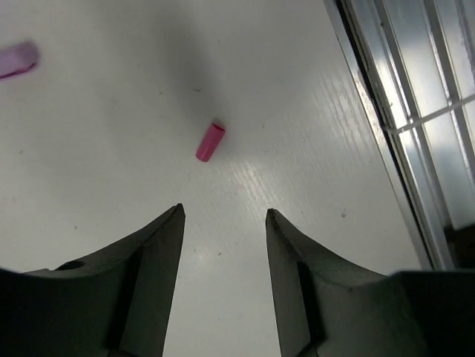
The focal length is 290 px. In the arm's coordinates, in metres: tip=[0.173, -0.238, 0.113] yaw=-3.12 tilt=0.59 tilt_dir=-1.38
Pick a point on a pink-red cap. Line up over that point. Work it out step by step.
Pink-red cap: at (215, 133)
Going straight down, the gripper lands at: (244, 165)
Gap right in the image ≈ -0.022 m
Gap up in the image ≈ 0.027 m
Image right, in the arm's axes = (cos(yaw), sin(yaw)) = (cos(-3.12), sin(-3.12)) = (-1.000, -0.022)
Image up, in the arm's axes = (-sin(yaw), cos(yaw)) = (0.022, -1.000)
Move = gap right · image right + gap up · image up = -0.022 · (-1.000, -0.022) + 0.027 · (0.022, -1.000) = (0.023, -0.027) m
Goal = tip + move = (0.173, -0.238) + (0.023, -0.027) = (0.196, -0.265) m
Distance to move = √(0.023² + (-0.027)²) = 0.035 m
Already lined up (within 0.02 m)? 0.035 ≥ 0.02, so no
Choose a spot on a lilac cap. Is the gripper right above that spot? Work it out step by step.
Lilac cap: at (18, 59)
Going straight down, the gripper lands at: (244, 165)
Gap right in the image ≈ -0.174 m
Gap up in the image ≈ 0.083 m
Image right, in the arm's axes = (cos(yaw), sin(yaw)) = (cos(-3.12), sin(-3.12)) = (-1.000, -0.022)
Image up, in the arm's axes = (-sin(yaw), cos(yaw)) = (0.022, -1.000)
Move = gap right · image right + gap up · image up = -0.174 · (-1.000, -0.022) + 0.083 · (0.022, -1.000) = (0.176, -0.079) m
Goal = tip + move = (0.173, -0.238) + (0.176, -0.079) = (0.349, -0.317) m
Distance to move = √(0.176² + (-0.079)²) = 0.193 m
Lined up (within 0.02 m)? 0.193 ≥ 0.02, so no
